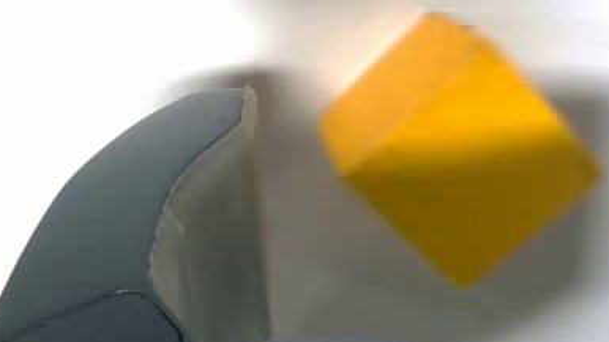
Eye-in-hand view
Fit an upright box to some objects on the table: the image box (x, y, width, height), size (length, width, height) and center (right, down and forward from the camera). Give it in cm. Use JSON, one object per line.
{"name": "orange cube", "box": [320, 14, 278, 271], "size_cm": [4.2, 3.9, 3.9], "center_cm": [3.2, -0.8, 14.8]}

